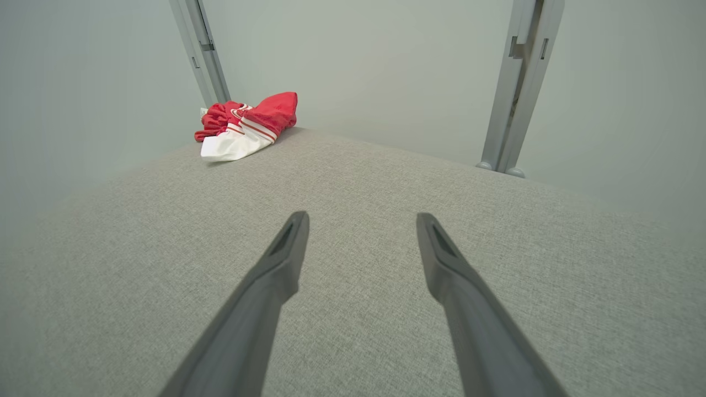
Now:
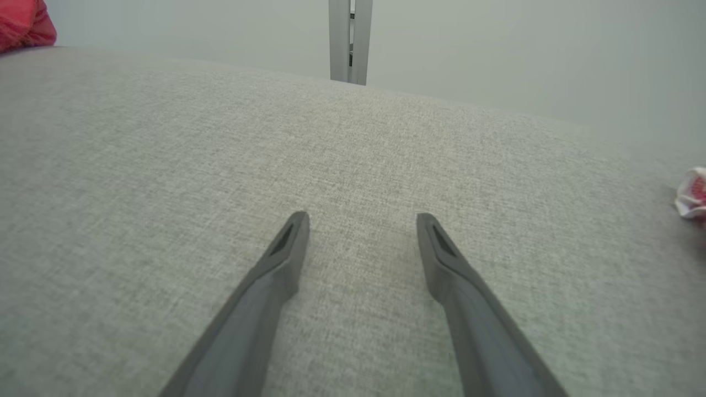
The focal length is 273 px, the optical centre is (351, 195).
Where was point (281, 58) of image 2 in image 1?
[440, 137]
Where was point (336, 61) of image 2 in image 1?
[492, 142]
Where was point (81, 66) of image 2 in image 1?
[352, 163]
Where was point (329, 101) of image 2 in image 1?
[551, 216]
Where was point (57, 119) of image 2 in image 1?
[377, 213]
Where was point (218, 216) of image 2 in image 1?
[531, 307]
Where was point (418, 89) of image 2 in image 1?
[574, 172]
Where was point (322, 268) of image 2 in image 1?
[611, 353]
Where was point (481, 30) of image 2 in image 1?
[651, 127]
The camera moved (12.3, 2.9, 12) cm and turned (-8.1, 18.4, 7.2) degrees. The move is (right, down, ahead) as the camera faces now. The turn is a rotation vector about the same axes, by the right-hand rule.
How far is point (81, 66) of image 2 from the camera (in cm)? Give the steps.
Match in image 1: (352, 163)
Lens distortion: too large to triangulate
Depth by eye ≈ 24.2 cm
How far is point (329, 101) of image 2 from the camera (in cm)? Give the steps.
Match in image 1: (551, 216)
Lens distortion: small
With the camera's turn undone = (551, 216) rotated by (8.1, -18.4, -7.2) degrees = (438, 160)
Disparity in x = 438 − 329 = 109 px
Pixels from centre = 438 − 351 = 87 px
Depth = (focal length × move right − pixels from centre × move ahead) ÷ disparity = (273 × 12.3 − 87 × 12) ÷ 109 = (3357.9 − 1044) ÷ 109 = 2313.9 ÷ 109 = 21.2 cm
